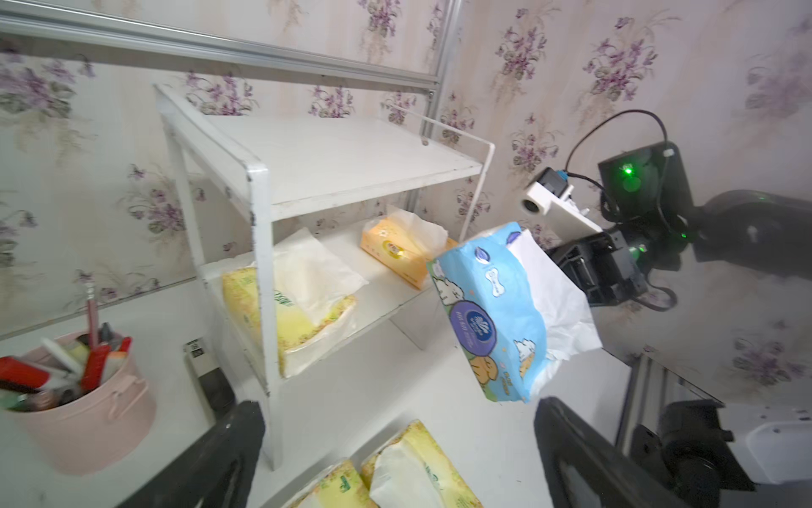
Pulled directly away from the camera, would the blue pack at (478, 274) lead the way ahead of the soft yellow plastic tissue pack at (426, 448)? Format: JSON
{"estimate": "no"}
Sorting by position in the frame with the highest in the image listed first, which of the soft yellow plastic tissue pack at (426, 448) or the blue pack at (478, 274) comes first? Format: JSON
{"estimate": "the blue pack"}
